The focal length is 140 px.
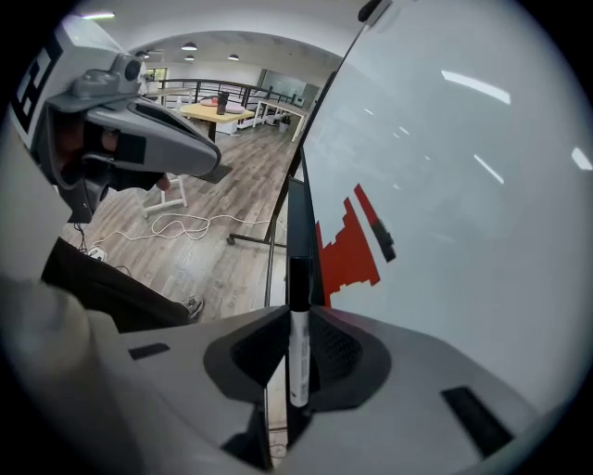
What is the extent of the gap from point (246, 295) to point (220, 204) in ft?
2.893

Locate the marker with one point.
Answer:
(299, 357)

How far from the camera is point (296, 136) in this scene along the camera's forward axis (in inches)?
116.38

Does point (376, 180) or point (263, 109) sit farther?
point (263, 109)

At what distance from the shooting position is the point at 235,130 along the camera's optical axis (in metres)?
2.412

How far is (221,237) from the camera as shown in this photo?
1049 mm

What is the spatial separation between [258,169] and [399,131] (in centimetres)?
196.6

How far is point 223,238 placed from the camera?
105.0 centimetres

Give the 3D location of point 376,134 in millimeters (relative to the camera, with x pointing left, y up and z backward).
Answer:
(-87, 114, -123)

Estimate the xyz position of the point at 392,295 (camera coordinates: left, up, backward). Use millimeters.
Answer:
(-64, -41, -81)

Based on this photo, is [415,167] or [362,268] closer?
[415,167]

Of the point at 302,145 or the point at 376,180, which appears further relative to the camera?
the point at 302,145

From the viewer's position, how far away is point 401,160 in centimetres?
9.2

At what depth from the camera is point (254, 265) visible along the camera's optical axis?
3.372ft

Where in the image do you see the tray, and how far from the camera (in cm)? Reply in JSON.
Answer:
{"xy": [299, 223], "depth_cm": 24.1}

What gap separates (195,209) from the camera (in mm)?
1101

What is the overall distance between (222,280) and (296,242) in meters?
0.898

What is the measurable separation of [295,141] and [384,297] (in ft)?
12.142

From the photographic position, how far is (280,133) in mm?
3102
